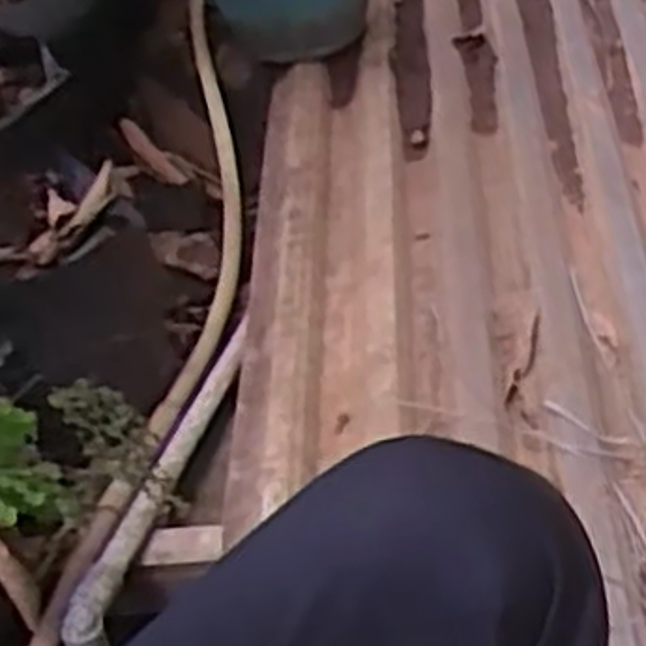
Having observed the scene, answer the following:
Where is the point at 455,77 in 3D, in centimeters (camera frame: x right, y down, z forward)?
(15.4, -28.5, 138.2)

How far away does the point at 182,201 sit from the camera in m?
1.373

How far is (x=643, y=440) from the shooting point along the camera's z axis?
3.223 ft

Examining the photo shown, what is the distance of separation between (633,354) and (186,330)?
0.446 metres

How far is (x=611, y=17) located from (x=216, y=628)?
1.194 m

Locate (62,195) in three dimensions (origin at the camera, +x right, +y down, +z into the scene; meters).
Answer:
(-0.220, -0.109, 1.061)

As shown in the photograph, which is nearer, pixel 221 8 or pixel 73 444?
pixel 73 444

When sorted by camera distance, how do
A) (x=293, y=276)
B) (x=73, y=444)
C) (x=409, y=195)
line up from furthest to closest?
(x=409, y=195) > (x=293, y=276) > (x=73, y=444)

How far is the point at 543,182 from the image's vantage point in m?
1.241

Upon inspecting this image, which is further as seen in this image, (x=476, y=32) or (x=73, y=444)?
(x=476, y=32)

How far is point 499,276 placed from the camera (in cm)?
113.3

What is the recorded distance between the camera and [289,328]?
3.592 feet

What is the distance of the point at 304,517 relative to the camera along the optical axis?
1.415 ft

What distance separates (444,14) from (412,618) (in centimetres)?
114.7

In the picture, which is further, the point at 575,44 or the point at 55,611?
the point at 575,44

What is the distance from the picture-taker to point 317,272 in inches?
46.30

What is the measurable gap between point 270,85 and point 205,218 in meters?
0.166

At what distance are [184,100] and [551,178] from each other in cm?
42.3

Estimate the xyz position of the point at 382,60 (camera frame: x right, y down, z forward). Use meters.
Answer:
(0.070, -0.305, 1.392)

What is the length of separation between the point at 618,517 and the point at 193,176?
2.185ft

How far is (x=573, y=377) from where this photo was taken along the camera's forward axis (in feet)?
3.440

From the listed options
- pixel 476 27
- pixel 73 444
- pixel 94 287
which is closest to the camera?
pixel 73 444

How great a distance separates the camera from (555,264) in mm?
1134
